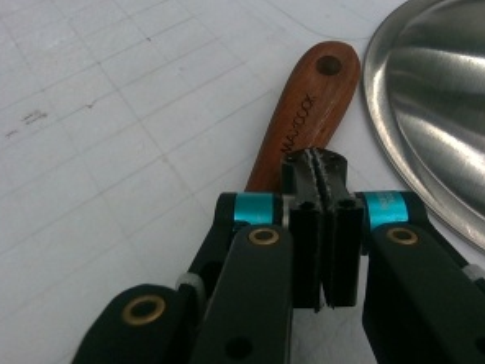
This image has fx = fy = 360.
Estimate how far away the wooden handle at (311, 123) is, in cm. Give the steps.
Physical span: about 2.0 cm
Endpoints: (276, 108), (332, 133)
Span in pixels = sqrt((332 - 276)^2 + (133 - 108)^2) = 61 px
Depth = focal length * physical span / span in pixels = 360 * 2.0 / 61 = 11.8 cm
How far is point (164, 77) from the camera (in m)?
0.144
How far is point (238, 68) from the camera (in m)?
0.146
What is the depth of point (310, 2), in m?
0.166
